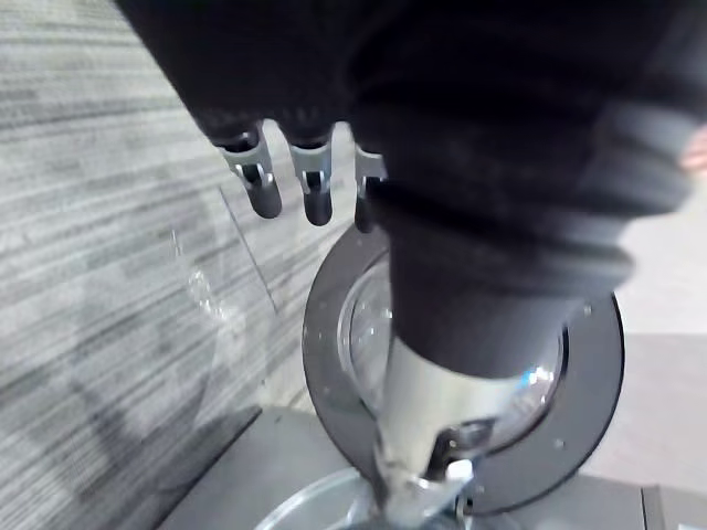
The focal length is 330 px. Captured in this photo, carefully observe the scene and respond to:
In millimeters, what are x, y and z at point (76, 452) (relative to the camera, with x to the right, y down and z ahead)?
(-387, 243, 450)

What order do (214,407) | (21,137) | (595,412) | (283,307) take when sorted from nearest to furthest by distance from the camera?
(595,412) < (21,137) < (214,407) < (283,307)

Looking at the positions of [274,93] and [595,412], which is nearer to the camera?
[274,93]

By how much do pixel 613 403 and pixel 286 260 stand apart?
644 mm

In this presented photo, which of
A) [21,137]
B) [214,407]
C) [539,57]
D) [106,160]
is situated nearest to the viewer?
[539,57]

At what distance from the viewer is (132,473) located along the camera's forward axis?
1.647 ft

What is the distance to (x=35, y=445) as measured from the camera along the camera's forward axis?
16.34 inches

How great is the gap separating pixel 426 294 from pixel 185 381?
621 millimetres

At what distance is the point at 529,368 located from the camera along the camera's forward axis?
0.081 meters

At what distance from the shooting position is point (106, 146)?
1.608 feet

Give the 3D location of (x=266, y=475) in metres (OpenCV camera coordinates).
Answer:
(-0.153, 0.328, 0.542)

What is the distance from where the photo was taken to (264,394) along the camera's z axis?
712 mm

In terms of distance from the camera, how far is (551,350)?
1.143 ft

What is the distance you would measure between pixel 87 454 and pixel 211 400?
18.6cm

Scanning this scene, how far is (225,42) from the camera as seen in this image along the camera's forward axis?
5.2cm

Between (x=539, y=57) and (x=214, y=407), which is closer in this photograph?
(x=539, y=57)

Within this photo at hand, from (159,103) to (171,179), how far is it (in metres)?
0.124

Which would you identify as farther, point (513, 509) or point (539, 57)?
point (513, 509)

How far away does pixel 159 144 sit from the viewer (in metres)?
0.553

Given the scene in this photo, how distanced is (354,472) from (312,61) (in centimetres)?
55.8

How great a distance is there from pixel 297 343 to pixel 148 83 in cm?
57.9

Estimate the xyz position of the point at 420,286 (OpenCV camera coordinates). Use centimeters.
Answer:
(1.3, 0.3, 7.2)

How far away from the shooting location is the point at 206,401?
60.5cm
